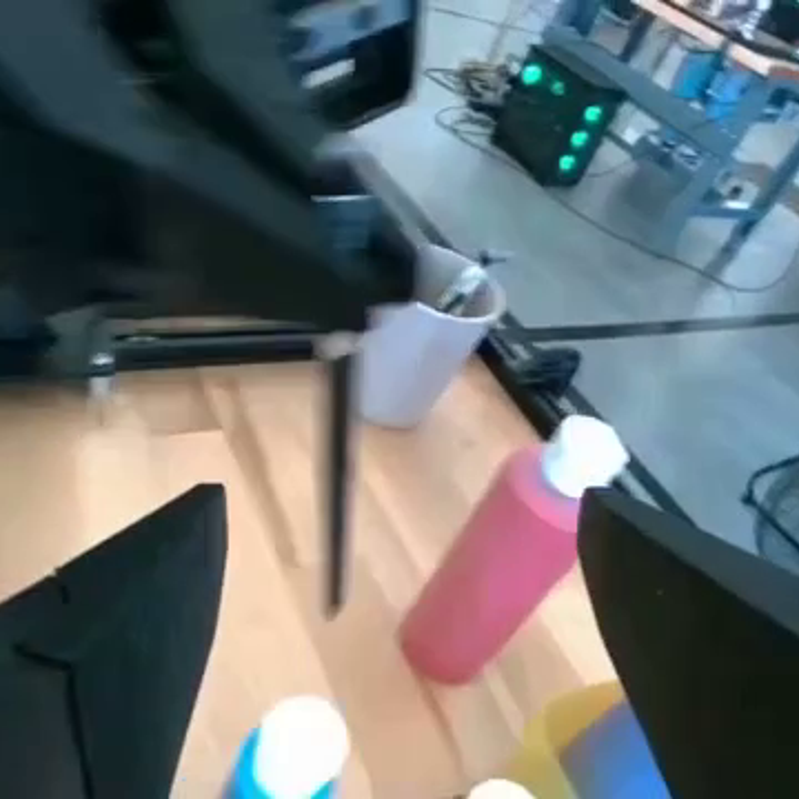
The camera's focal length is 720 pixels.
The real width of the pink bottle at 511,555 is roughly 4.5 centimeters.
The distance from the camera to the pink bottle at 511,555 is 30.7 centimeters.
